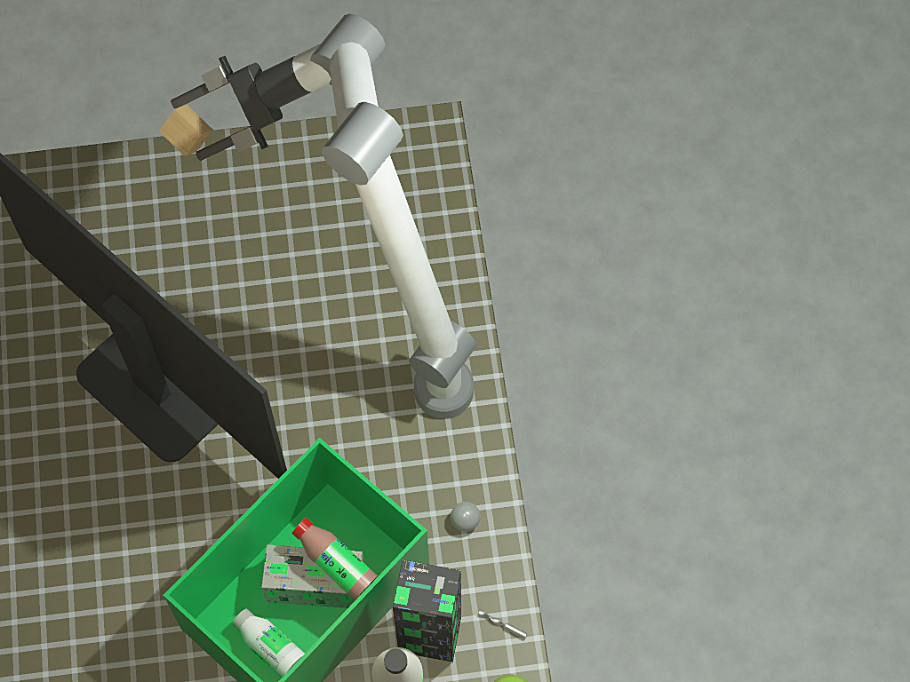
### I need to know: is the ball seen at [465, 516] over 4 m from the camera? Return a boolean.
False

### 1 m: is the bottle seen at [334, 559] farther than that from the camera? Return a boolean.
True

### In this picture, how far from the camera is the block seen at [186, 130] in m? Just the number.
2.51

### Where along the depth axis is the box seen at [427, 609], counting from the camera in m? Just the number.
2.40

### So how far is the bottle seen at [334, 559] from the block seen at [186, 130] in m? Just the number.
0.61

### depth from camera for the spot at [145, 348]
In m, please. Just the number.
2.58

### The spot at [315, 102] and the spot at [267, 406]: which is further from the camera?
spot at [315, 102]

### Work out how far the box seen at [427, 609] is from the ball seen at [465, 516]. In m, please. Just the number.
0.27

